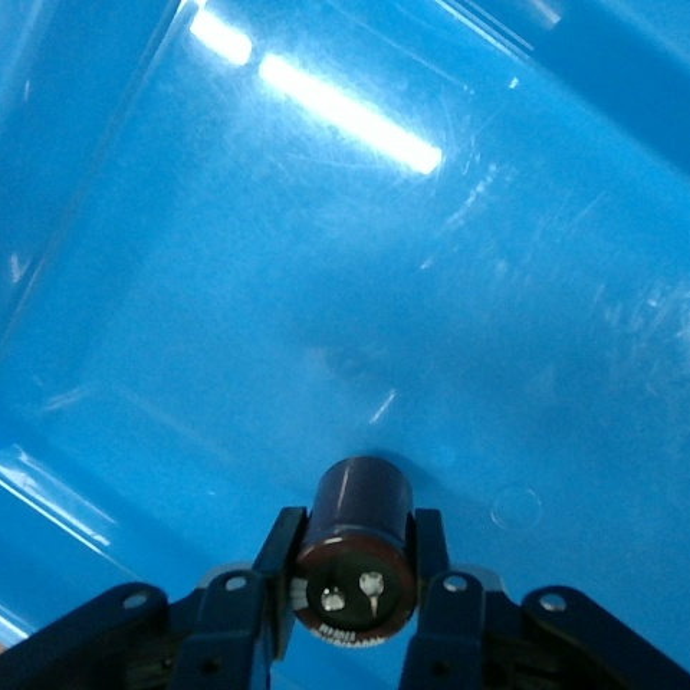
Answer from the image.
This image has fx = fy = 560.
**Could you estimate how far the capacitor located at (x=357, y=544) is from the camera? Tell me briefly.**
That's 5.0 inches.

**What would you say the width of the capacitor located at (x=357, y=544) is? Tell me briefly.**
Maybe 1.0 inches.

**How far apart, point to point, are the blue tray located at (x=102, y=259) and the capacitor located at (x=357, y=544)? Tell me briefly.**
Looks like 4.9 inches.

**Give the true size of the capacitor located at (x=357, y=544) along its longest axis. Tell me briefly.**
It measures roughly 2.0 inches.

